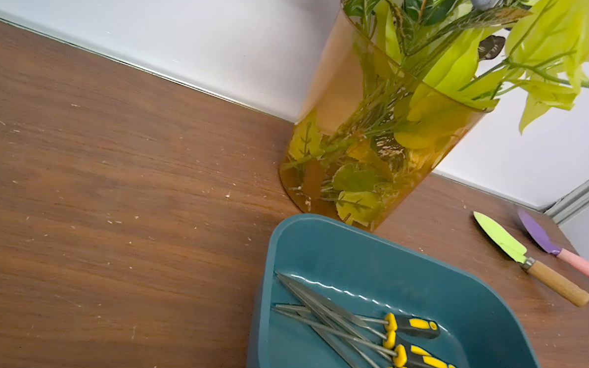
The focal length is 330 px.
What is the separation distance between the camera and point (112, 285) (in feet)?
0.740

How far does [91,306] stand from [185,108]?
0.254m

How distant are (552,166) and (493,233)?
10.19 inches

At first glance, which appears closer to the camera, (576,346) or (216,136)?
(216,136)

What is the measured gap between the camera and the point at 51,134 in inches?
11.72

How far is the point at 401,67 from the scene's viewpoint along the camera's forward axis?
0.948ft

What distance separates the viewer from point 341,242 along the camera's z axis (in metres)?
0.276

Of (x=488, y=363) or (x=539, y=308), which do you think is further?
(x=539, y=308)

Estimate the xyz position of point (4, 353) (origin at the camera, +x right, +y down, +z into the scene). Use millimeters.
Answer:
(-165, 90, 173)

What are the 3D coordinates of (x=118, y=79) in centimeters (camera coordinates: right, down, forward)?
(-19.8, -10.5, 39.4)

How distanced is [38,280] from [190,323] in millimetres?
101

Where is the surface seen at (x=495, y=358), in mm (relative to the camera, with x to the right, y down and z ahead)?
(186, 152, 291)

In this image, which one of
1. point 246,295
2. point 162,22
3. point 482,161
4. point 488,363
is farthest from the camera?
point 482,161

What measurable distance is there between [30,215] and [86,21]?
0.871ft

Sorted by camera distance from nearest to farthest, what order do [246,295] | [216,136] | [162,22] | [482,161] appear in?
[246,295]
[216,136]
[162,22]
[482,161]

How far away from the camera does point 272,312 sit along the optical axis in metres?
0.264

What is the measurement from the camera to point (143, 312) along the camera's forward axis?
0.724 feet

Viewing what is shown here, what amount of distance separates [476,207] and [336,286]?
40.4 centimetres

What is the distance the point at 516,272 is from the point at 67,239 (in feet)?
1.865

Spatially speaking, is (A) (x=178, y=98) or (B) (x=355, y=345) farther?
(A) (x=178, y=98)

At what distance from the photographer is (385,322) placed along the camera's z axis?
0.294 metres

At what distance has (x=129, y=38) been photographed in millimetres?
432

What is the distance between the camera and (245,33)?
44.9 centimetres
